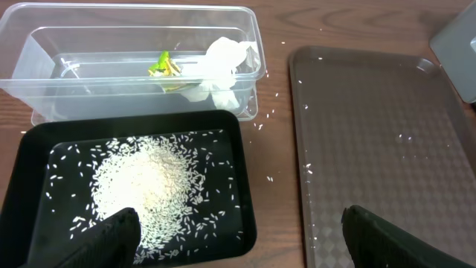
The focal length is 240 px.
How much should the claw move across and up or down to aim at the black tray at x=35, y=231, in centimeters?
left by 24.1 centimetres, down by 15.6 centimetres
If the hand keeps moving straight where it points, how far until the fingertips are level with the black tray at x=35, y=231, in centimeters?
about 13.1 centimetres
